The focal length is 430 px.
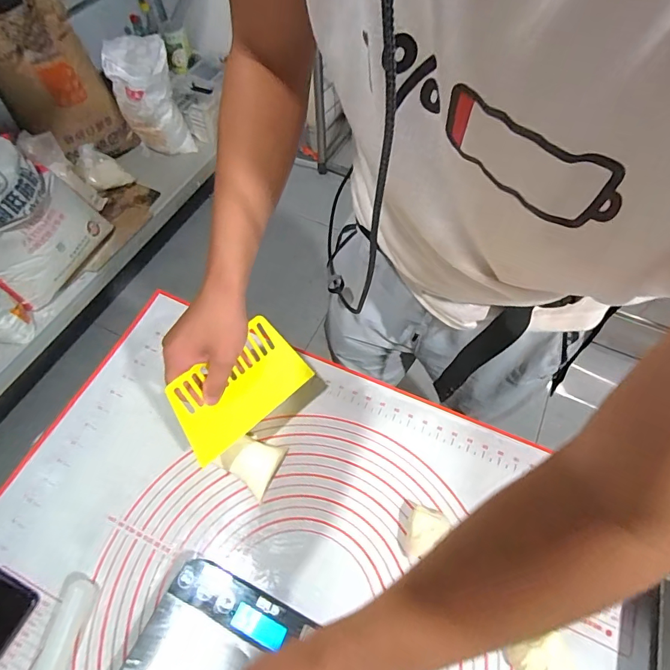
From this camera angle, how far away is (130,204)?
162.3 centimetres

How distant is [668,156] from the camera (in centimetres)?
16.7

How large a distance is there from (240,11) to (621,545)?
46.9 cm

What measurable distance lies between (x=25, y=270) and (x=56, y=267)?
0.302ft

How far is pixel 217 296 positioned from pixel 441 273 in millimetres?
215

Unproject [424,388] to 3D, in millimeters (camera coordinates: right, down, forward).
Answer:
(276, 165, 1315)

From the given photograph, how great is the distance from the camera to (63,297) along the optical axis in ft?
4.57

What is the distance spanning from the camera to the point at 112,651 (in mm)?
439

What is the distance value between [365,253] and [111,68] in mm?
1414

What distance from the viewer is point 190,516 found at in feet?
1.66

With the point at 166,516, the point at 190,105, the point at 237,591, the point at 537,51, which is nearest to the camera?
the point at 537,51

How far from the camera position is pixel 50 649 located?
0.44 meters

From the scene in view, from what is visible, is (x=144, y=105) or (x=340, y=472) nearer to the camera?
(x=340, y=472)

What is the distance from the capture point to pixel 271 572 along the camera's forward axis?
485 mm

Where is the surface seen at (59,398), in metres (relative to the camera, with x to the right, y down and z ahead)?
(-0.983, 0.226, 1.525)

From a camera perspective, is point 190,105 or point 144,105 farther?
point 190,105

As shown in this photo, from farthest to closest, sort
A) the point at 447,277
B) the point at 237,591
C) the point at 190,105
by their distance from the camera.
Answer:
the point at 190,105 → the point at 237,591 → the point at 447,277

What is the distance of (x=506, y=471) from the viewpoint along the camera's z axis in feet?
1.73

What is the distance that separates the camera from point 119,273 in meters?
1.58

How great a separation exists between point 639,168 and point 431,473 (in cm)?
42.7

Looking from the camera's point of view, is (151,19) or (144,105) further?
(151,19)

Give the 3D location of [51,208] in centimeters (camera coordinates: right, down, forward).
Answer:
(-86.1, -38.4, 130.0)

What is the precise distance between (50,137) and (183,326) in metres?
1.46
